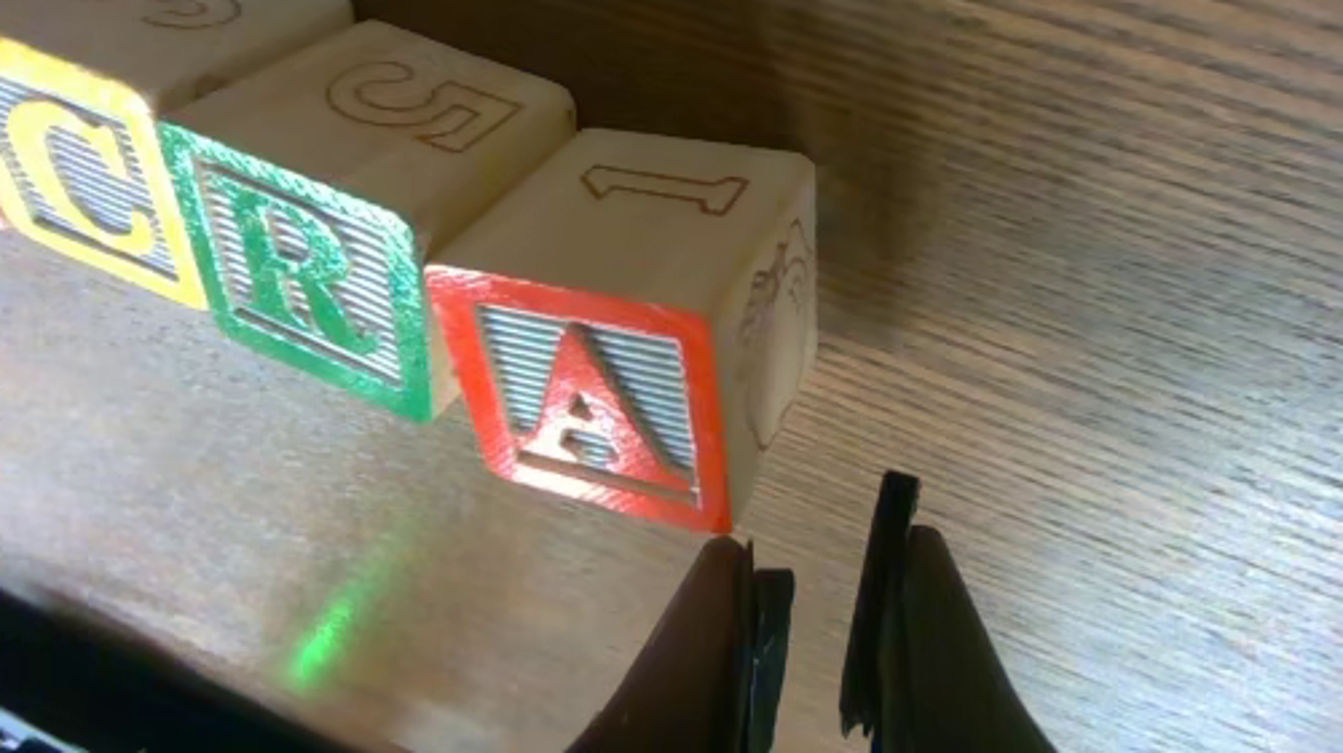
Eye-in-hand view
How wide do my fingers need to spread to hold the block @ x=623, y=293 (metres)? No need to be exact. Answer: 0.04 metres
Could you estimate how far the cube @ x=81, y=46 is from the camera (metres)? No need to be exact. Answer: 0.09 metres
